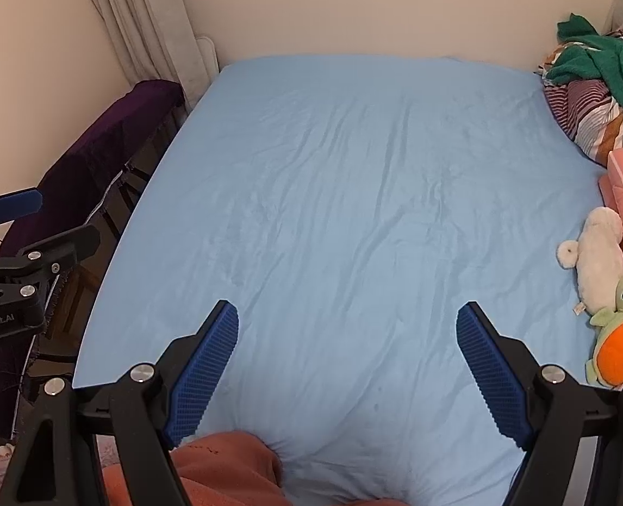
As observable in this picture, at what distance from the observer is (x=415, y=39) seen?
106.5cm

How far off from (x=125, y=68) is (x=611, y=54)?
6.439ft

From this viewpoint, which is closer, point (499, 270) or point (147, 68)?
point (499, 270)

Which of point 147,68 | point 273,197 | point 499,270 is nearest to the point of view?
point 499,270

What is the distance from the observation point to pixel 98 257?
1.34 meters

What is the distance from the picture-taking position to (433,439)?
0.56 m

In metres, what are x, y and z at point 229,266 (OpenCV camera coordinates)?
(-0.202, 0.034, 0.810)

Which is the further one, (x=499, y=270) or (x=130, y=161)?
(x=130, y=161)

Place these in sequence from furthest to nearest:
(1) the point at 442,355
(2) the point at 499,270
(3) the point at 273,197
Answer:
1. (3) the point at 273,197
2. (2) the point at 499,270
3. (1) the point at 442,355

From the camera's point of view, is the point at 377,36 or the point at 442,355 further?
the point at 377,36

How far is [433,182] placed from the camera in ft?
2.68

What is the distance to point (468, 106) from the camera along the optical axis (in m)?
0.94

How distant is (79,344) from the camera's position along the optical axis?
1.21m

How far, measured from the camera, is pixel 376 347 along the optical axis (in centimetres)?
66.2

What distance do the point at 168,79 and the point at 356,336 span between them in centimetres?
132.9

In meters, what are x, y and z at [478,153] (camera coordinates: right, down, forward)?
(0.474, -0.280, 0.839)

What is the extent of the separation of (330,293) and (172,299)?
1.318 ft

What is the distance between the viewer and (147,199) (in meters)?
0.98

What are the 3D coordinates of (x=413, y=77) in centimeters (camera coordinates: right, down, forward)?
(36.2, -63.5, 105.1)

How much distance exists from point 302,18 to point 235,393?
1.30 metres

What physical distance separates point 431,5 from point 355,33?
328mm

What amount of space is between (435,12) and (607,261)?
1.04 meters

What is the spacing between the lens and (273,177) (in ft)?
3.01
